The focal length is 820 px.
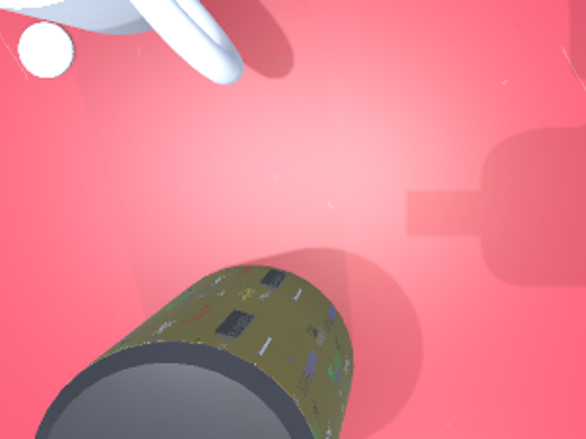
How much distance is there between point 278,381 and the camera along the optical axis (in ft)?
0.678

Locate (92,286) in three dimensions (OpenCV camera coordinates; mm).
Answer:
(-74, 25, 322)

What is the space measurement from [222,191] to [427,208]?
76 mm

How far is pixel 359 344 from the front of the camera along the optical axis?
31.0 cm

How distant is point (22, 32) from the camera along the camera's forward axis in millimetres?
313

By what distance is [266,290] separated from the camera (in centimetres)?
27.1

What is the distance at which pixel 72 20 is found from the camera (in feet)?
0.859

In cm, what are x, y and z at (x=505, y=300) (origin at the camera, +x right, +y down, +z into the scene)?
(7.9, 3.0, 29.9)

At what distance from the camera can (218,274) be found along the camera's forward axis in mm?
297

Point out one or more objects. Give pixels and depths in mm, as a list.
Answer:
- coin [47, 49]: 310 mm

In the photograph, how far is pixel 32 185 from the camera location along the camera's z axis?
0.320 m

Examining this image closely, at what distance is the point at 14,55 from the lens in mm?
314
